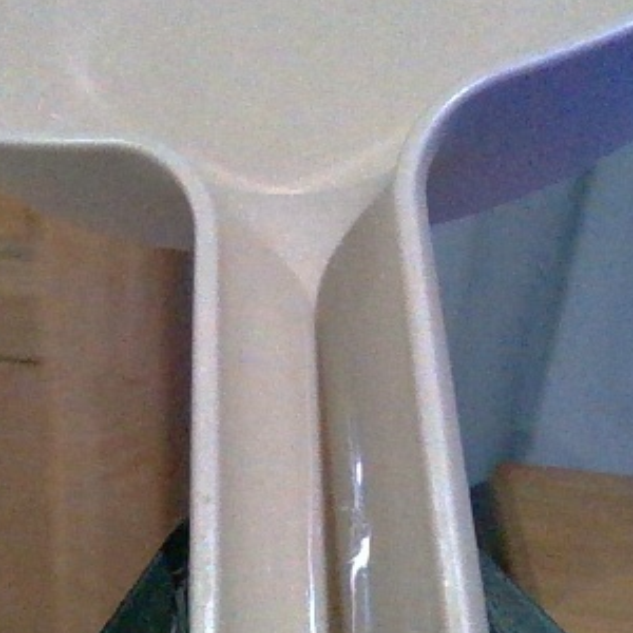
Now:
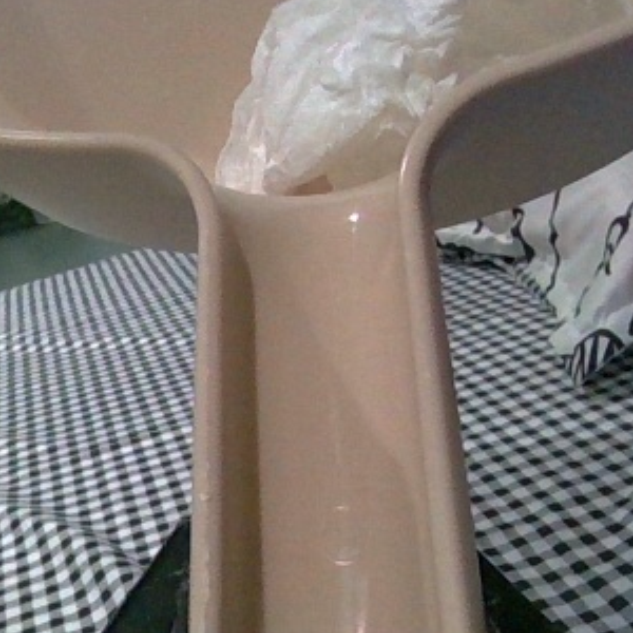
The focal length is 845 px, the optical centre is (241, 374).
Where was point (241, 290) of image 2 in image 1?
moved
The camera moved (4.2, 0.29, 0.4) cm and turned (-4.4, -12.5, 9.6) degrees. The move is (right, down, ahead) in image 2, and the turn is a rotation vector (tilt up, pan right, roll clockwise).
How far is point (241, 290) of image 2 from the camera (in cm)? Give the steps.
Same point in image 1: it moved, so can't triangulate
Depth by eye ≈ 10.4 cm
